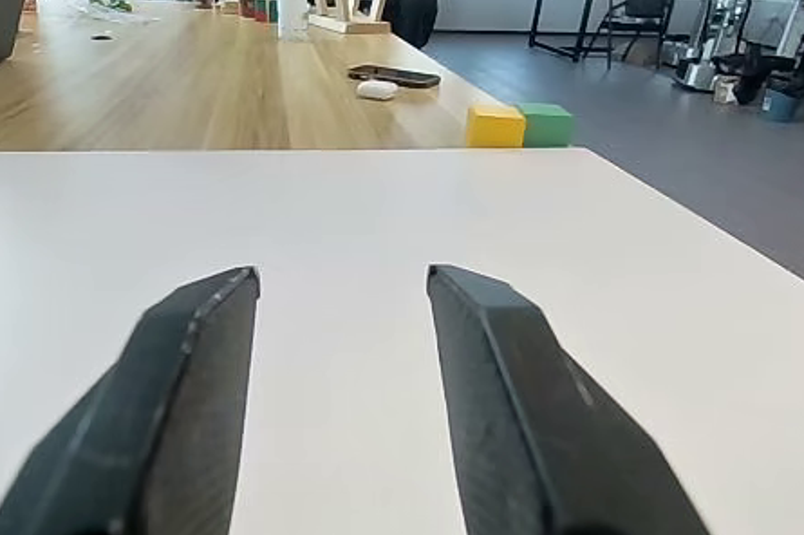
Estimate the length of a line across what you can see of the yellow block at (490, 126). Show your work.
Real size ≈ 5.1 cm
Opposite edges: (468, 126), (524, 126)
Size in the image = 524 - 468 = 56 px
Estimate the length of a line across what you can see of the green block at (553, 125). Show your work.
Real size ≈ 4.5 cm
Opposite edges: (526, 125), (571, 125)
Size in the image = 571 - 526 = 45 px
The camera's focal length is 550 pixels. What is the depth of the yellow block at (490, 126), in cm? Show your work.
Distance = focal length × real size / size in the image = 550 × 5.1 / 56 = 50.1 cm
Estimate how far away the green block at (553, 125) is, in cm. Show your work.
Distance = focal length × real size / size in the image = 550 × 4.5 / 45 = 55.0 cm
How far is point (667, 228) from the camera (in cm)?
37.4
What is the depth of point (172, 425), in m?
0.061
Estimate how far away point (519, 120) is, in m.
0.513
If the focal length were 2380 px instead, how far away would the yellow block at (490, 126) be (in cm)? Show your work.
Distance = focal length × real size / size in the image = 2380 × 5.1 / 56 = 216.8 cm
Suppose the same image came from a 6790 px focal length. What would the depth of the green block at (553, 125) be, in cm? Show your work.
Distance = focal length × real size / size in the image = 6790 × 4.5 / 45 = 679.0 cm
